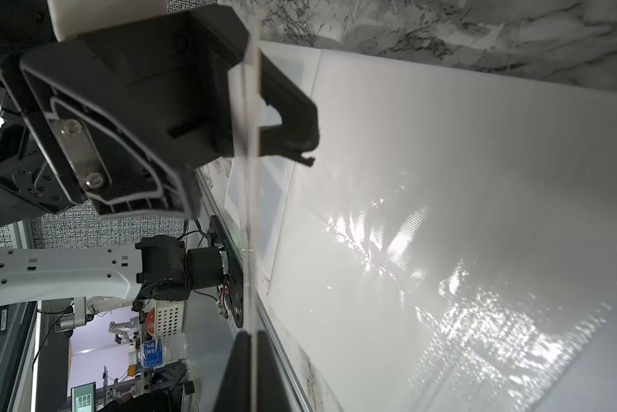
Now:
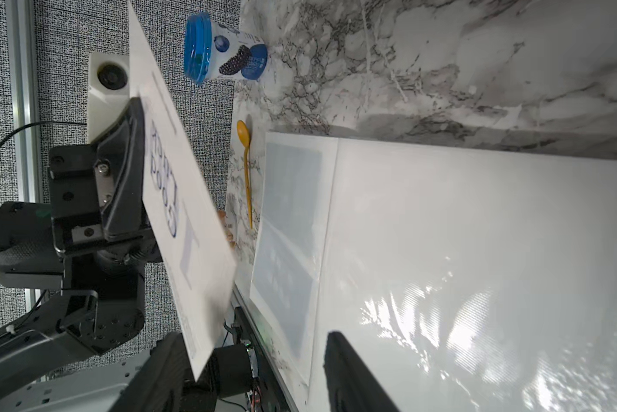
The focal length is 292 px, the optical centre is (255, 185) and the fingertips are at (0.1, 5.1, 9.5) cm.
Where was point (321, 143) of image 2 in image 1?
[304, 54]
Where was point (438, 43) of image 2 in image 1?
out of view
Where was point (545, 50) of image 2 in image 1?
out of view
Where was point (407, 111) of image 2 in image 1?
[394, 24]
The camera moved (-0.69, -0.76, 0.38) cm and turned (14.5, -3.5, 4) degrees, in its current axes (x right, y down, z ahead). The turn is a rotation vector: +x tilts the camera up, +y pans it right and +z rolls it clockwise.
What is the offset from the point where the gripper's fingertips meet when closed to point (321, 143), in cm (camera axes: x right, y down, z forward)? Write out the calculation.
In image 1: (304, 54)
Lens distortion: small, but non-square pixels can throw off triangulation
Depth by eye: about 28.0 cm
Right of the camera: about 6.4 cm
Down from the camera: about -3.7 cm
Offset = (right, down, depth) - fingertips = (6.4, -3.7, 28.0) - (0.1, 5.1, 9.5) = (6.3, -8.8, 18.5) cm
Would closing now pinch that exact spot? no
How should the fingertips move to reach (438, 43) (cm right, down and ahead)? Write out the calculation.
In image 1: out of view, so can't triangulate
Depth by eye: about 18.5 cm
Right of the camera: about 11.7 cm
Down from the camera: about -8.4 cm
Offset = (right, down, depth) - fingertips = (11.7, -8.4, 18.5) - (0.1, 5.1, 9.5) = (11.6, -13.5, 9.0) cm
Would closing now pinch that exact spot? no
